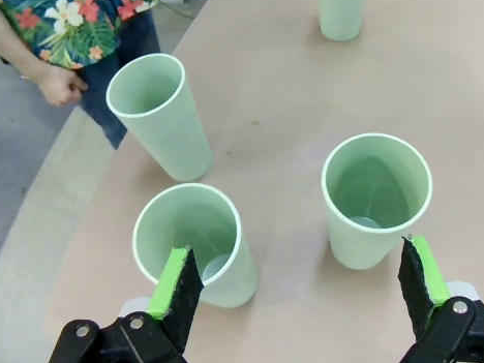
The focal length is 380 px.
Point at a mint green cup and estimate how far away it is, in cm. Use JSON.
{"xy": [159, 122], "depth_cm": 37.0}
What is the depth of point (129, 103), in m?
0.410
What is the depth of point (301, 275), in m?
0.406
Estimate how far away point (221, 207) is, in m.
0.309
